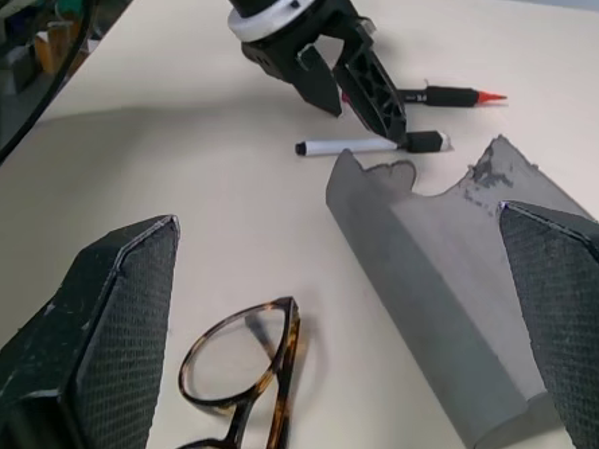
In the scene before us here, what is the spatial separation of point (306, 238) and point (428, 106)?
19.6cm

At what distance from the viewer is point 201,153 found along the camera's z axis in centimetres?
32.8

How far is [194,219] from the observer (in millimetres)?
281

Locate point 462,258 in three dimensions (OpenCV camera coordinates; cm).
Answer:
(8.4, 1.7, 27.6)

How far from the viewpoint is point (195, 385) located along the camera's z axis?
0.682 feet

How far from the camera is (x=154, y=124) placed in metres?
0.347

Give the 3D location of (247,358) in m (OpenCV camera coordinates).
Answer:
(-0.022, 0.055, 0.220)

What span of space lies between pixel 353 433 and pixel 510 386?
5.9 cm

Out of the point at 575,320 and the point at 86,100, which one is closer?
the point at 575,320

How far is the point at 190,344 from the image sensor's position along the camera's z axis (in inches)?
8.73

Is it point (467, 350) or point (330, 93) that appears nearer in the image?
point (467, 350)

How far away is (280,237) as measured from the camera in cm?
27.9

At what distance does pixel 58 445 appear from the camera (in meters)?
0.060

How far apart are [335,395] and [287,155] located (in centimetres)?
16.9

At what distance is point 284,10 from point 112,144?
0.448 ft

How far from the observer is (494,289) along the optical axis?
0.259 metres

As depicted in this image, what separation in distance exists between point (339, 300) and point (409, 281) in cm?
3.7

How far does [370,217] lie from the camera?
10.11 inches

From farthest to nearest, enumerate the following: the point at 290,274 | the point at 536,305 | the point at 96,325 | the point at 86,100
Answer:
the point at 86,100
the point at 290,274
the point at 536,305
the point at 96,325

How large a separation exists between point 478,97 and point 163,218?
14.86 inches

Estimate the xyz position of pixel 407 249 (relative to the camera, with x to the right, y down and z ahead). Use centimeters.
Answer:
(4.7, 1.1, 23.6)

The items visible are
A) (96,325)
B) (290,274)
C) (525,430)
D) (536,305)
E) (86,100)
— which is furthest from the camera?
(86,100)
